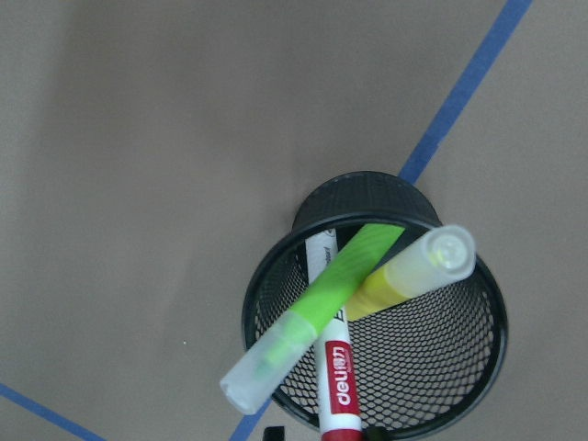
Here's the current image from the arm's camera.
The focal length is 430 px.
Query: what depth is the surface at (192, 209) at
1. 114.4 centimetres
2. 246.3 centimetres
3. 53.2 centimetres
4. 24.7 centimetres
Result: 4
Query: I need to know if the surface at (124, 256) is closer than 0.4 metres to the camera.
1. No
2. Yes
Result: 2
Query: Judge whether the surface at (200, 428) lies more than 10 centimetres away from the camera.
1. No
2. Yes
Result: 2
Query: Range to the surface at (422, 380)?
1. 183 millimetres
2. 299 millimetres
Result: 1
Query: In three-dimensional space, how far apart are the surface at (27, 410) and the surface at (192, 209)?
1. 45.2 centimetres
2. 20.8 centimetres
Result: 2
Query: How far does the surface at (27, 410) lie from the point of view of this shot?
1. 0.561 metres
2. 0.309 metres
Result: 2
